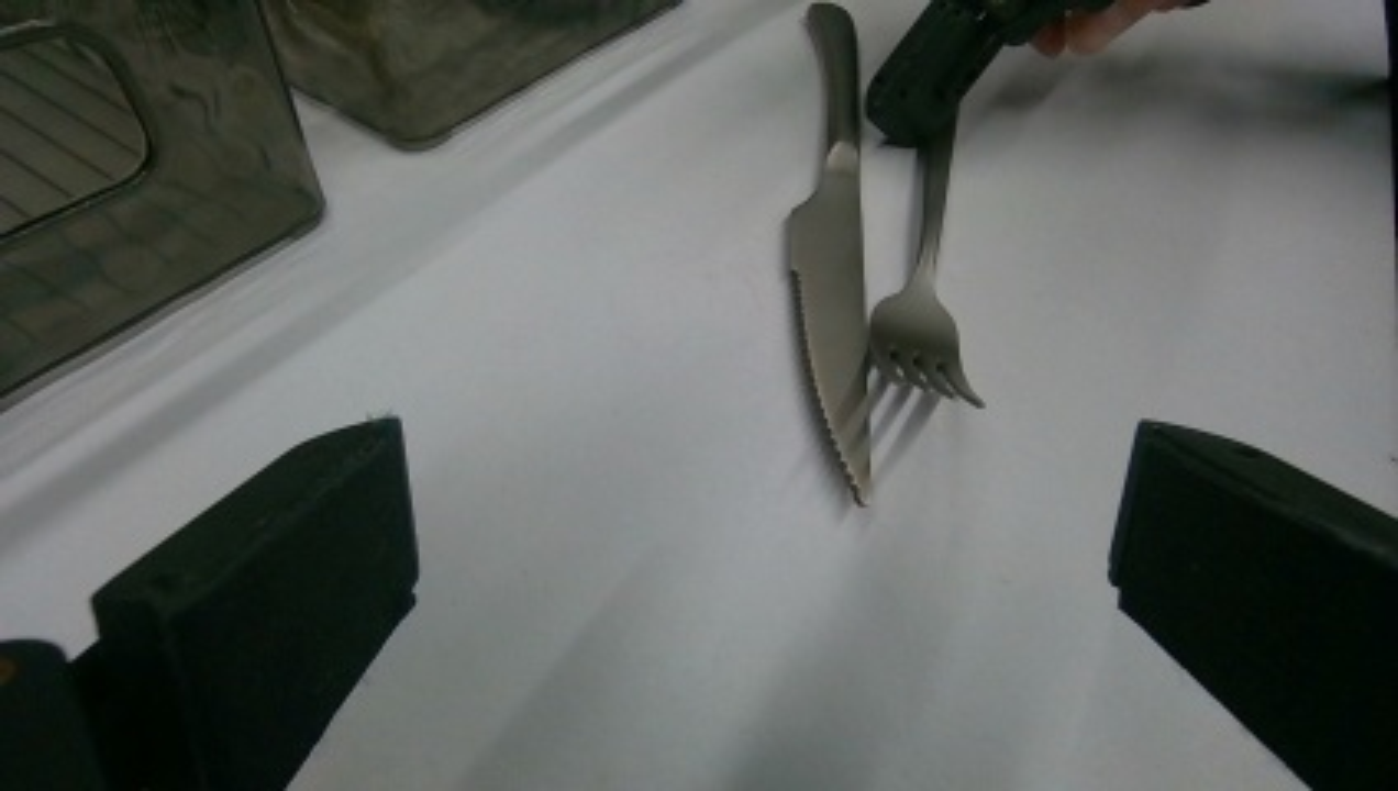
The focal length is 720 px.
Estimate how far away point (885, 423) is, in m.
0.17
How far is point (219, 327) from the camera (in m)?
0.17
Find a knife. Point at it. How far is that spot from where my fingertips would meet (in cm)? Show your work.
Where the fingertips would meet: at (760, 443), depth ≈ 11.4 cm
Knife: at (822, 225), depth ≈ 20.6 cm
Ahead = object depth - fingertip depth = 20.6 - 11.4 = 9.2 cm
Right of the fingertips ≈ 2.6 cm
Down from the fingertips ≈ -5.7 cm
Straight-line distance = sqrt(ahead^2 + right^2 + down^2) = sqrt(9.2^2 + 2.6^2 + (-5.7)^2) = 11.1 cm
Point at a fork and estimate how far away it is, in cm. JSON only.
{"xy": [914, 341], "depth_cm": 18.3}
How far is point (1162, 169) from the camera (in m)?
0.25
